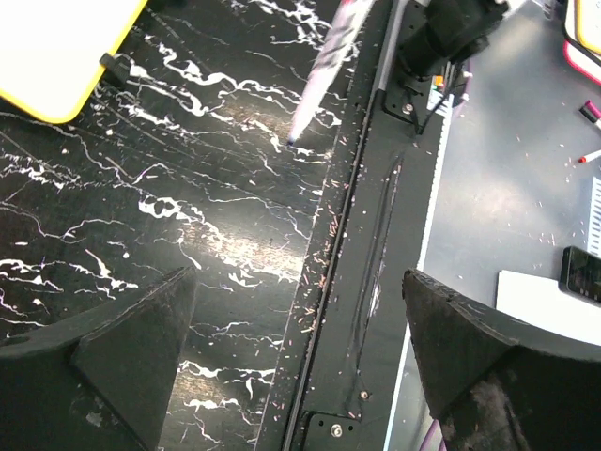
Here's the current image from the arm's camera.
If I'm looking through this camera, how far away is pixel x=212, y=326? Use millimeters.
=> 410 mm
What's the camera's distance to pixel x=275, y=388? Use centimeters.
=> 42.8 cm
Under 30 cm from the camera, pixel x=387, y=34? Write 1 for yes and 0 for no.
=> 0
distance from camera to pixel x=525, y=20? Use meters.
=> 0.661 m
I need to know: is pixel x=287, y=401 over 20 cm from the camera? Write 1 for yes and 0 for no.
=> 1
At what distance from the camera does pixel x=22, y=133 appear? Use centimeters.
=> 37.0 cm
